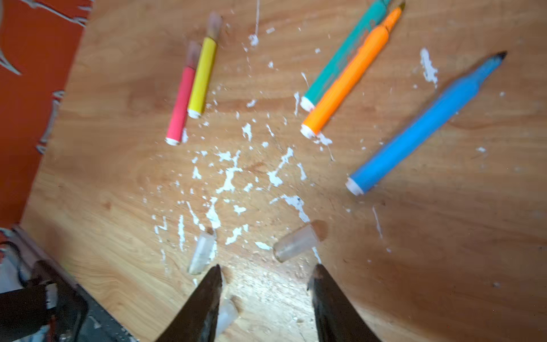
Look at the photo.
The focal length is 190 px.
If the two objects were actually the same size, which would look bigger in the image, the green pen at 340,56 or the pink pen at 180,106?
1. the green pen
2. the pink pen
1
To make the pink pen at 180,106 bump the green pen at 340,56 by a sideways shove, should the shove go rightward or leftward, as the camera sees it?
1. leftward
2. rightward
2
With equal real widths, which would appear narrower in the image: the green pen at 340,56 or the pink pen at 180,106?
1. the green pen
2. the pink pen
2
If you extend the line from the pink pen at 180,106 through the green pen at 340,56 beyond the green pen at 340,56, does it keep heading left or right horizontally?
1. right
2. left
1
